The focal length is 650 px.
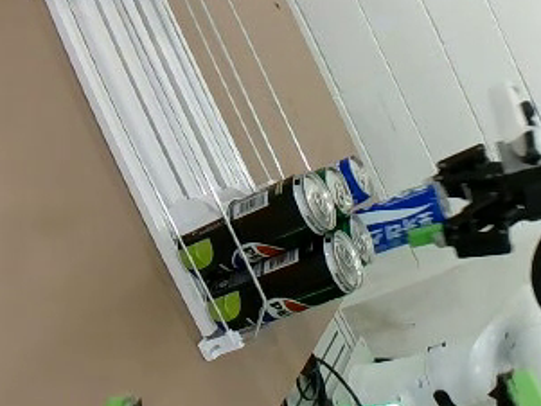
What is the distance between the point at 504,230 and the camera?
2.035 feet

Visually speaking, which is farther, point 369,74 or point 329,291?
point 369,74

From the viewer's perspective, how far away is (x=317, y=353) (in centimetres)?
107.2

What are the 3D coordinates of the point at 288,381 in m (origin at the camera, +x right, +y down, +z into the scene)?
(0.017, 0.191, 0.679)

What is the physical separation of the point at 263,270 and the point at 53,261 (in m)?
0.179

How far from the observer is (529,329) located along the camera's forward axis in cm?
97.1

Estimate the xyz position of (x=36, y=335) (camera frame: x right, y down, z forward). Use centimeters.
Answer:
(-15.9, 8.8, 41.7)

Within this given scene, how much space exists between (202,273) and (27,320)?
0.630ft

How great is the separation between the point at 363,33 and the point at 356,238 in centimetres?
156.3

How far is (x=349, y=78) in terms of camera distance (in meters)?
2.103

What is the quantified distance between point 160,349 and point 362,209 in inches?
10.57

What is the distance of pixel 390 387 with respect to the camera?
107.5cm

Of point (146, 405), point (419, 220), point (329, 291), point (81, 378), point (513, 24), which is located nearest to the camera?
point (81, 378)

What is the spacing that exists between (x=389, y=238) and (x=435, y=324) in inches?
68.67

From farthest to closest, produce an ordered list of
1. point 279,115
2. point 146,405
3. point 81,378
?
point 279,115 → point 146,405 → point 81,378

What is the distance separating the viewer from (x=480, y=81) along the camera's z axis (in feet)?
6.444

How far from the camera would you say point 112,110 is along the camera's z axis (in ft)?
1.876

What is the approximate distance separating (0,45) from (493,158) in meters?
0.494

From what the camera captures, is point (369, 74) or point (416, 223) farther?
point (369, 74)

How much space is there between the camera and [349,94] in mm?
2122

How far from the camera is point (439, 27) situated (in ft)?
6.399

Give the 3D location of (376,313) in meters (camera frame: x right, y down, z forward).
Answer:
(0.388, 0.410, 2.366)

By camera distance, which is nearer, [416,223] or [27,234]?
[27,234]
